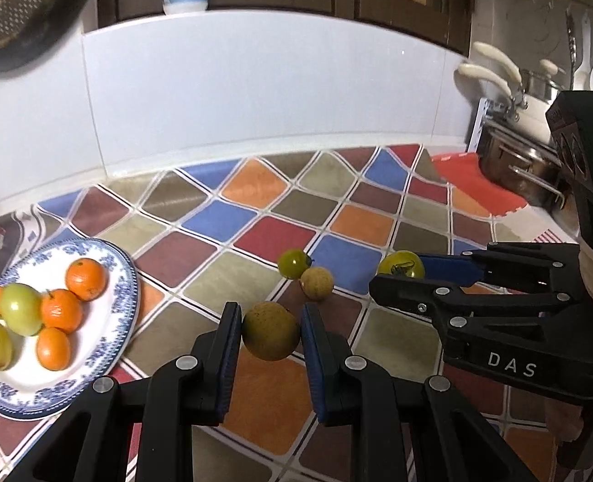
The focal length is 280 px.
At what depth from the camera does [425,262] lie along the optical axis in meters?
0.165

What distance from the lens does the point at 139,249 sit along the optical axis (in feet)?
0.878

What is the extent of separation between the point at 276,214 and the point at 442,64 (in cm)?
43.7

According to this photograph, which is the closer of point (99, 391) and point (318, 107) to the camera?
point (99, 391)

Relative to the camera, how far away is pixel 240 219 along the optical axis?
0.320m

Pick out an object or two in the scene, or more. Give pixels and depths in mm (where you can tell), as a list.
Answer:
- brownish-yellow round fruit (271,330): 113 mm
- red mat (474,185): 457 mm
- blue-and-white plate (109,340): 169 mm
- colander (4,2)

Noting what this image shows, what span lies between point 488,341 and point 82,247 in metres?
0.350

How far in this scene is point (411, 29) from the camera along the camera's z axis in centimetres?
40.4

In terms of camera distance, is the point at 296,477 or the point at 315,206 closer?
the point at 296,477

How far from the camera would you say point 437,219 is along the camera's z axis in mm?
350

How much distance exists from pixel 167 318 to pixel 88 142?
0.259 metres

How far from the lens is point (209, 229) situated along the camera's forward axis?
0.302 metres

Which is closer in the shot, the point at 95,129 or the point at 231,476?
the point at 231,476

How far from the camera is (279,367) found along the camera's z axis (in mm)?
184

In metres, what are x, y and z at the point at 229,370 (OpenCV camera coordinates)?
(-0.021, 0.042, 0.082)

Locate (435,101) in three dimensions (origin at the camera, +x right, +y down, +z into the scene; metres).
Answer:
(0.279, -0.270, 0.452)

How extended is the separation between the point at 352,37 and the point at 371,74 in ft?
0.227

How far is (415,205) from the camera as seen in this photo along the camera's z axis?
0.376m
